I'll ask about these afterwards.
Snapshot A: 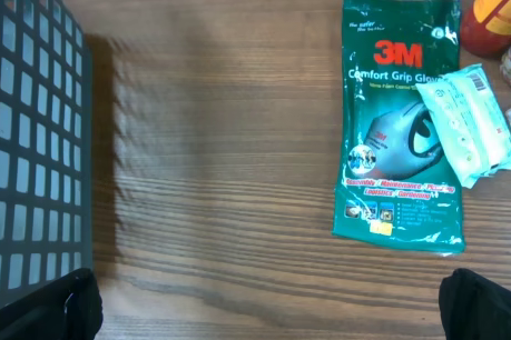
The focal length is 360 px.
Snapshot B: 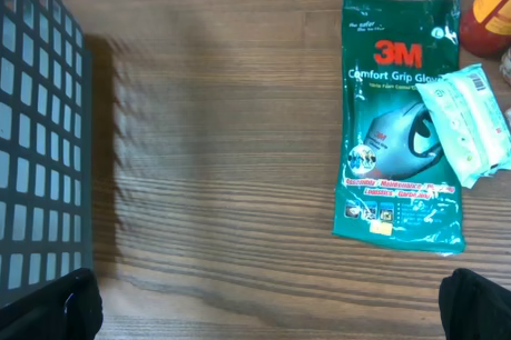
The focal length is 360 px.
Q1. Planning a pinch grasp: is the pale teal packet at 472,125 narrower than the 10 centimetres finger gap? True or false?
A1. true

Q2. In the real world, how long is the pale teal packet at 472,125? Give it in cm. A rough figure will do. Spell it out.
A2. eleven centimetres

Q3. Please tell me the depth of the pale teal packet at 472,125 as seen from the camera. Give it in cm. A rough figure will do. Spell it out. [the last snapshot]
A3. thirty-seven centimetres

